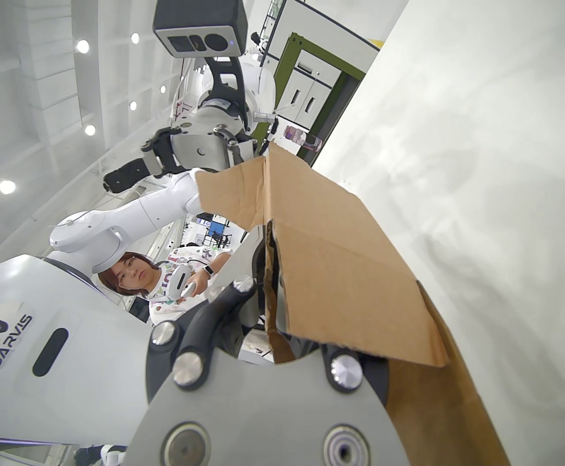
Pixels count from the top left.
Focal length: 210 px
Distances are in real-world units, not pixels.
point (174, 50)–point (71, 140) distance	5.119m
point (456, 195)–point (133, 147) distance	5.837m
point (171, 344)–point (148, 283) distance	1.006m
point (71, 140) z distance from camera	3.466m
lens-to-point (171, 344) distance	0.064m
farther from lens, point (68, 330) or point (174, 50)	point (68, 330)
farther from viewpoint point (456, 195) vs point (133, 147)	point (133, 147)
